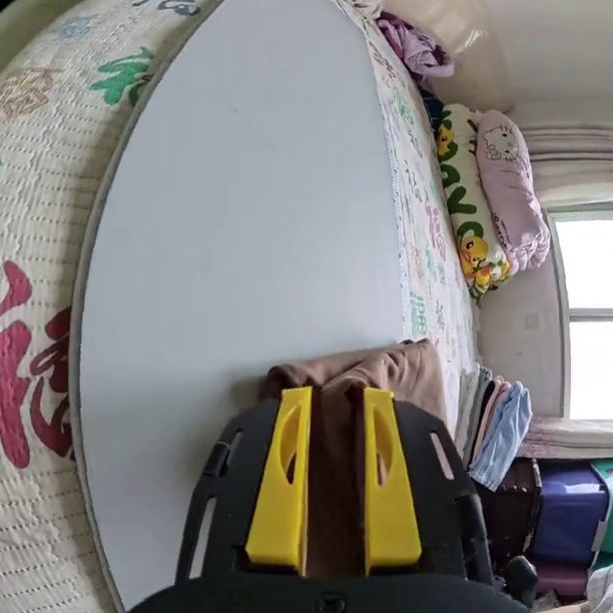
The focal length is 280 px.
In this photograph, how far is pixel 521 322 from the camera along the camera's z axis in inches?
48.80

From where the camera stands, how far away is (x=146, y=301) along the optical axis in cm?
14.3

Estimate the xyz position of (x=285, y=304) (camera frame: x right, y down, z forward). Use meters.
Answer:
(-0.016, -0.002, 0.228)

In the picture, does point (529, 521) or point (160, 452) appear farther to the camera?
point (529, 521)

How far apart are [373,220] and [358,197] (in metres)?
0.043

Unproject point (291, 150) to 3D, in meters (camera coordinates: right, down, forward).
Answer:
(-0.017, -0.158, 0.270)

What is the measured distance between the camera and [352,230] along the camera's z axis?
33.9 cm

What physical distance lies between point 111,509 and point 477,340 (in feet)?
5.274

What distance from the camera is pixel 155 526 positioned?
0.103 metres

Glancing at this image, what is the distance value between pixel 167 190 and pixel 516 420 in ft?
3.215

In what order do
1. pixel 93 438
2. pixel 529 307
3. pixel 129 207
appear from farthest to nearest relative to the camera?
pixel 529 307 → pixel 129 207 → pixel 93 438

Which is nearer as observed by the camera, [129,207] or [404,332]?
[129,207]

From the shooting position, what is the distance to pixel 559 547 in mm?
506

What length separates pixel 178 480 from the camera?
12.3cm

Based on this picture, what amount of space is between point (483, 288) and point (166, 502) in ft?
4.640

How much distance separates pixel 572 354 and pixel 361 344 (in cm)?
165.2

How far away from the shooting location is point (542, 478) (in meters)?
0.771

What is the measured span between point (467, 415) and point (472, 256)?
0.614 metres

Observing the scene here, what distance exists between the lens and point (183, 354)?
15.2 cm

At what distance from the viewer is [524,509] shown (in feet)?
2.084

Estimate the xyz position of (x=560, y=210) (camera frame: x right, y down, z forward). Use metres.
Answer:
(1.473, -0.710, 1.252)

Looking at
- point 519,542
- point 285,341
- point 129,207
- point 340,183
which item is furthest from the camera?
point 519,542

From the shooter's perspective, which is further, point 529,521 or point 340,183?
point 529,521
